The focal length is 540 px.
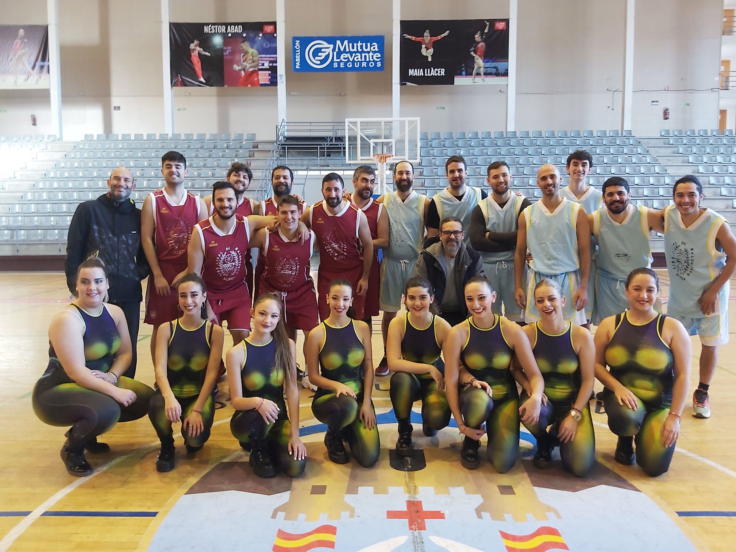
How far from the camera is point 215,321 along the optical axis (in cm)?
373

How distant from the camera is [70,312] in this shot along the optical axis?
2.94 meters

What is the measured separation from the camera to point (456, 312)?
3819mm

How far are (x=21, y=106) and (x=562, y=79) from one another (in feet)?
56.8

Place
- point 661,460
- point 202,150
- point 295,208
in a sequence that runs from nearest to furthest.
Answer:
1. point 661,460
2. point 295,208
3. point 202,150

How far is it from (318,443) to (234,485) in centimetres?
66

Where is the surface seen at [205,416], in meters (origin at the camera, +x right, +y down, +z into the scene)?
(-0.89, 0.77, 2.99)

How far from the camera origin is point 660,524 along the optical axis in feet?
7.74

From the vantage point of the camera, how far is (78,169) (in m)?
14.6

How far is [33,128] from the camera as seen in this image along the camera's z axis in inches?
698

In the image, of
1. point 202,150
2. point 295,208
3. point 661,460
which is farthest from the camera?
point 202,150

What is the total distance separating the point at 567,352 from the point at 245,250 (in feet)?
7.35

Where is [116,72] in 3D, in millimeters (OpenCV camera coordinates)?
(-8054, -6523, 17445)

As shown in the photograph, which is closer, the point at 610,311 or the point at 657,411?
the point at 657,411

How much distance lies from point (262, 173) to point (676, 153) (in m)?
11.5

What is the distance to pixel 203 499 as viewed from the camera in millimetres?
2602

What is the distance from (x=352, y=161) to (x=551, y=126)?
302 inches

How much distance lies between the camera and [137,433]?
3.49m

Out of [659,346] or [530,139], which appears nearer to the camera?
[659,346]

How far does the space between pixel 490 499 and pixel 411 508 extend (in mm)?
389

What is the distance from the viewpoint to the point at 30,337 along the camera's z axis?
596 cm

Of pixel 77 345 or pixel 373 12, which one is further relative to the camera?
pixel 373 12

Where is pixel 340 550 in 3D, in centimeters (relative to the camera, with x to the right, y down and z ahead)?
(-11, 110, 218)
